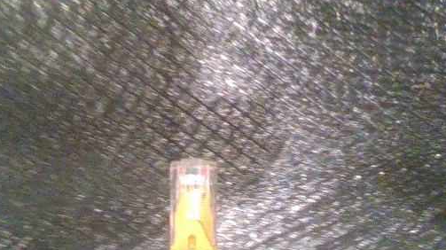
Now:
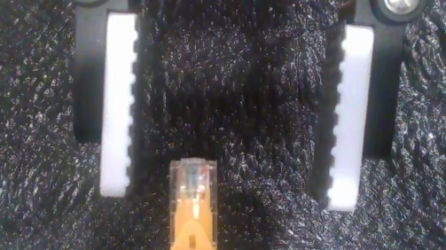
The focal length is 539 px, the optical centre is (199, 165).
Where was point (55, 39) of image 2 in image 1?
out of view
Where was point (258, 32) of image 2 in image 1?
out of view
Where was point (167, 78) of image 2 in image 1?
out of view
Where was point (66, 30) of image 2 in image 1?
out of view
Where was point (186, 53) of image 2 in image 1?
out of view
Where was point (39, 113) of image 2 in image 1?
out of view
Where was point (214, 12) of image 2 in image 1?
out of view
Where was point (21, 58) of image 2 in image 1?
out of view
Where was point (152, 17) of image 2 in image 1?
out of view
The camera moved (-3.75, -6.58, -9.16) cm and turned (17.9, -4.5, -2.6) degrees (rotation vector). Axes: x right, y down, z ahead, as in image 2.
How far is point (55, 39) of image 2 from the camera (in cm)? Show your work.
In image 1: out of view, so can't triangulate
Estimated depth ≈ 41.7 cm
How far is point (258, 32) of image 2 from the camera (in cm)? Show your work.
In image 1: out of view, so can't triangulate
Estimated depth ≈ 40.7 cm
